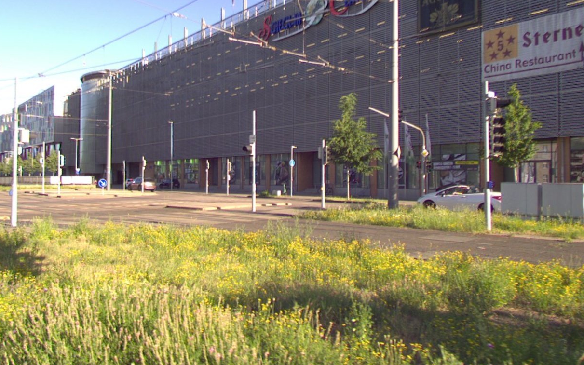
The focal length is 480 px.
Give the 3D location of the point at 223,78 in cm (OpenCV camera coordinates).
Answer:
(-960, -1403, 6567)

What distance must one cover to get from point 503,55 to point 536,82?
10.1ft

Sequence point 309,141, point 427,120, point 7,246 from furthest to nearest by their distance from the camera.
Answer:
point 309,141, point 427,120, point 7,246

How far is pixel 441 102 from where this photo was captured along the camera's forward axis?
42.6 metres

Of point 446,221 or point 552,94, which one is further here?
point 552,94

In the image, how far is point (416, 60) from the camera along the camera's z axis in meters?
43.7

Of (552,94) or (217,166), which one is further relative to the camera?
(217,166)

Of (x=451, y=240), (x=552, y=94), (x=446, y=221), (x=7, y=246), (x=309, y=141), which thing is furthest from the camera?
(x=309, y=141)

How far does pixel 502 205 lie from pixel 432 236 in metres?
8.69

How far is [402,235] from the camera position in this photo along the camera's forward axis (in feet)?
49.1

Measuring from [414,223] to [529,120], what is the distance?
17.1m

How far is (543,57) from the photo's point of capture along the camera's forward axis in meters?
36.3

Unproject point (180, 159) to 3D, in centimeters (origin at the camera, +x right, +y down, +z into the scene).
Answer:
(-1795, -361, 7554)

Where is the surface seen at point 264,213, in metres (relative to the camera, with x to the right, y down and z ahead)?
(-1.31, 1.38, 22.13)

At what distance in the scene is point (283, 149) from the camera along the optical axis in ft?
186

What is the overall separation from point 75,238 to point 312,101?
44292 mm

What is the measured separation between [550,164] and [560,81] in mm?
6328

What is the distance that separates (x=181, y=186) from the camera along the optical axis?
75515 mm

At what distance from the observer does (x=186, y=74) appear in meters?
75.7

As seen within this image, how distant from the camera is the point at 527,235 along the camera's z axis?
48.6ft

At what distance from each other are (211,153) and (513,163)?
150 feet

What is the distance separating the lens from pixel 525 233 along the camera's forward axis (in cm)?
1513

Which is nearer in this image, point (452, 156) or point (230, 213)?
point (230, 213)
